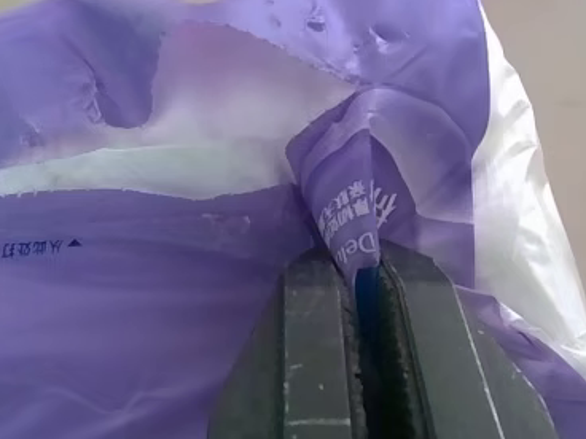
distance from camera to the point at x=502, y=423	6.0 cm
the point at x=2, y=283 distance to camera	10.2 cm
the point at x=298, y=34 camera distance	10.9 cm
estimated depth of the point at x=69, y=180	10.6 cm
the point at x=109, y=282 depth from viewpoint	10.4 cm
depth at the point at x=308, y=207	10.2 cm
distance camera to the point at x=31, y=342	9.6 cm
